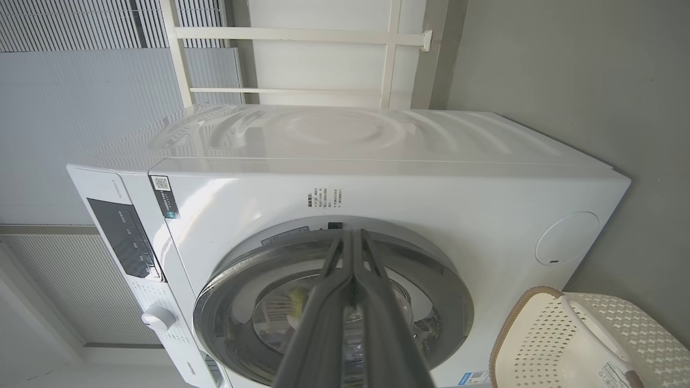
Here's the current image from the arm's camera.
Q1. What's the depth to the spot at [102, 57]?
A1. 35.6 in

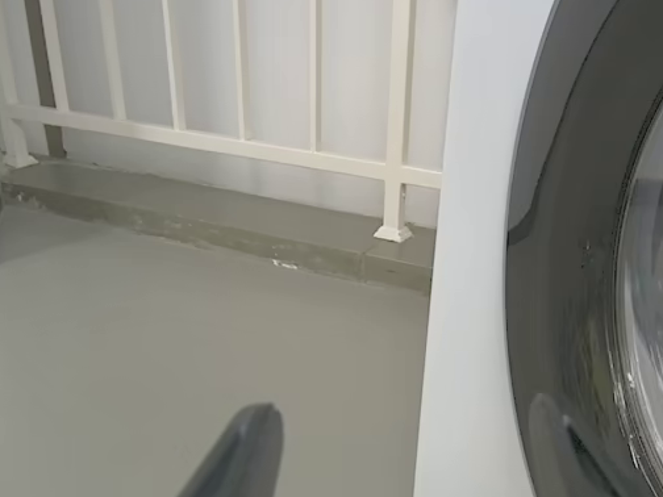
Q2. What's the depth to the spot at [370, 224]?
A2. 49.5 in

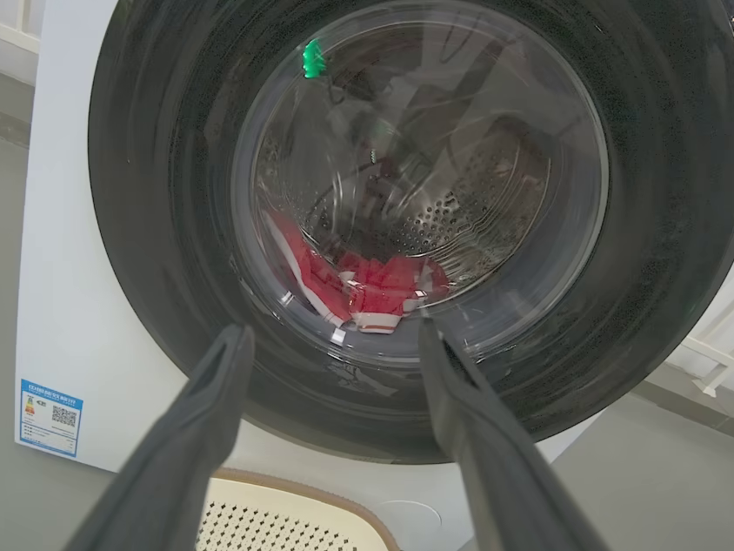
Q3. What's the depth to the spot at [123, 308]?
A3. 13.6 in

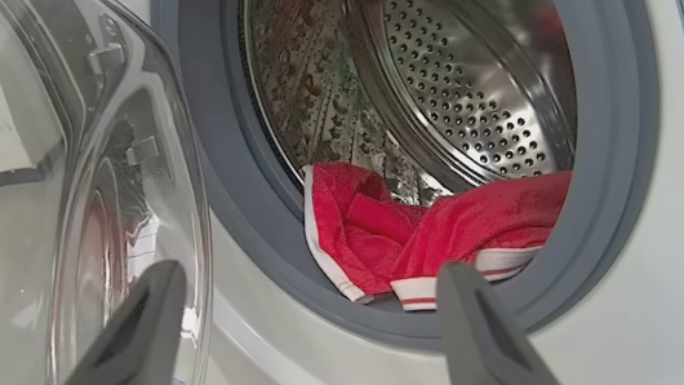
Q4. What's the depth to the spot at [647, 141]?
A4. 10.5 in

